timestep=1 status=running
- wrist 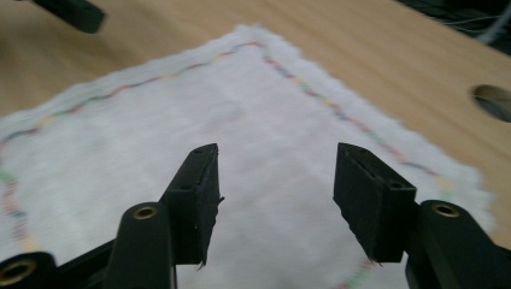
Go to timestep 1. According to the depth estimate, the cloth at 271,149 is 201 millimetres from the camera.
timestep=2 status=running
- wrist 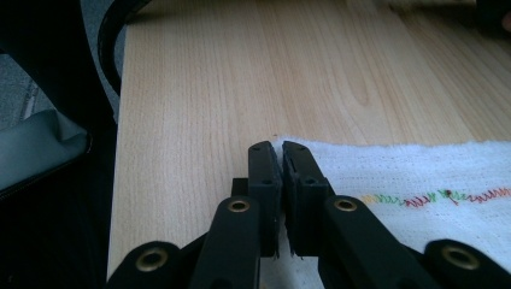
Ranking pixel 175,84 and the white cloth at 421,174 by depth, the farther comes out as pixel 175,84.
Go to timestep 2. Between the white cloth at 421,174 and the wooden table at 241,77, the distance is 101 millimetres.
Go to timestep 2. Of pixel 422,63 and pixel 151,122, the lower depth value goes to pixel 151,122.
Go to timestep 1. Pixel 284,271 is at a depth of 154 millimetres.
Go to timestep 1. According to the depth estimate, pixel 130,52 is 255 millimetres from the camera.
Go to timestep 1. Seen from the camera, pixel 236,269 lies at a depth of 153 millimetres.
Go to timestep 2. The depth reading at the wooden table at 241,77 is 144 millimetres.
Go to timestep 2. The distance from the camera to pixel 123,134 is 126 millimetres.
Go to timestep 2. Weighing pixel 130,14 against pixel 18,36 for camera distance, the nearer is pixel 130,14.
